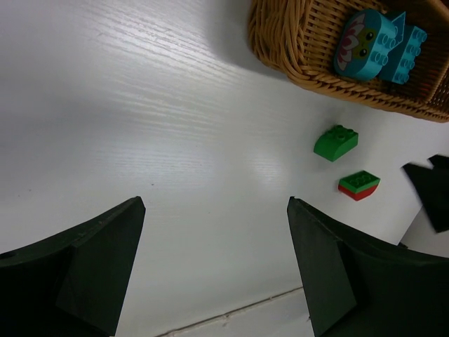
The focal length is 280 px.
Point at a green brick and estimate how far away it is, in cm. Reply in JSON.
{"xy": [339, 140], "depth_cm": 33.9}
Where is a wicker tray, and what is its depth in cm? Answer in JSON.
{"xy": [295, 34], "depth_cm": 18.3}
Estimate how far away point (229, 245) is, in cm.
35.5
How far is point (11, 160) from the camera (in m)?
0.182
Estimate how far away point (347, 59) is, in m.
0.278
